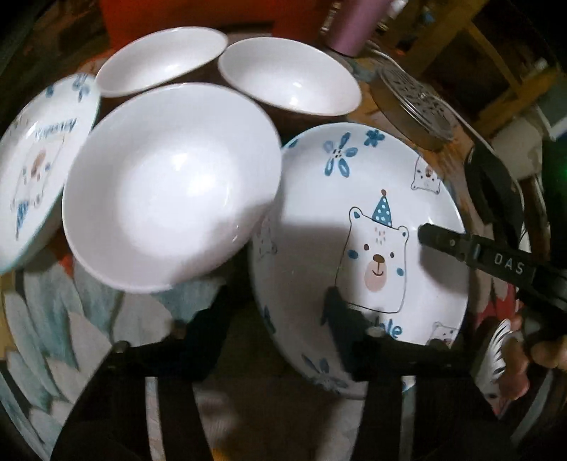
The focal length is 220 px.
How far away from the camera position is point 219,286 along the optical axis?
123mm

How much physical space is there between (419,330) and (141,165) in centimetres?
22.6

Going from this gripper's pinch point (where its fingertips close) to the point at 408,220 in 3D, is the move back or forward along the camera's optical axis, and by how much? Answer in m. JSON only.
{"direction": "forward", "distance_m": 0.032}

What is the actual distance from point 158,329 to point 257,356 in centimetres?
6.2

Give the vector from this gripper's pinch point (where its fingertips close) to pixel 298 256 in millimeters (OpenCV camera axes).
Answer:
(9, -23, 1)

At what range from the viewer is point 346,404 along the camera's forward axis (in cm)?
12.1

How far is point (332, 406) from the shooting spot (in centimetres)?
11.8

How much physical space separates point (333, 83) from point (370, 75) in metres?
0.169

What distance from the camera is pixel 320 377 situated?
92 mm

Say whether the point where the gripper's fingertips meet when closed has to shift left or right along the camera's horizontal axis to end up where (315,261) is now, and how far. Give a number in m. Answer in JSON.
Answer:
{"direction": "right", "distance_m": 0.020}

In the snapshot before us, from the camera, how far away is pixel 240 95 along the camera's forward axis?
9.8 cm

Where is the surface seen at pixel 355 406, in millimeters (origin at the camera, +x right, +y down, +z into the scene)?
(55, 129, 121)

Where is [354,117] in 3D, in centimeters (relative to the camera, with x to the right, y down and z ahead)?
(7.4, -12.4, 19.5)

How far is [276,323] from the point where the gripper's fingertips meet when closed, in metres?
0.036

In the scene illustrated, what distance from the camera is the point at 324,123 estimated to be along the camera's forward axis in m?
0.135

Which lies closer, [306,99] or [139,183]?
[139,183]

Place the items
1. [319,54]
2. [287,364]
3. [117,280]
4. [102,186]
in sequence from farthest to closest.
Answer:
[319,54], [287,364], [102,186], [117,280]

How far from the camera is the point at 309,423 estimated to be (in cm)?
11.1

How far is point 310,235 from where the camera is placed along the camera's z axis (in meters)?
0.137

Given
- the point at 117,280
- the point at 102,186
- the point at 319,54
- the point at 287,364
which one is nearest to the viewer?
the point at 117,280

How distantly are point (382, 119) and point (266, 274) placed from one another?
0.736 feet

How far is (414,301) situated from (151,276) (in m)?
0.176

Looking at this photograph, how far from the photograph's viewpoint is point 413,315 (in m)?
0.142

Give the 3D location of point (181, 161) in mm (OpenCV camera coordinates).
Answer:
(-59, -44, 113)

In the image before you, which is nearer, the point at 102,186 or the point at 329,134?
the point at 102,186

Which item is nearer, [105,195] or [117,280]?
[117,280]

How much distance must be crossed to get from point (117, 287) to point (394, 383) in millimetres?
102
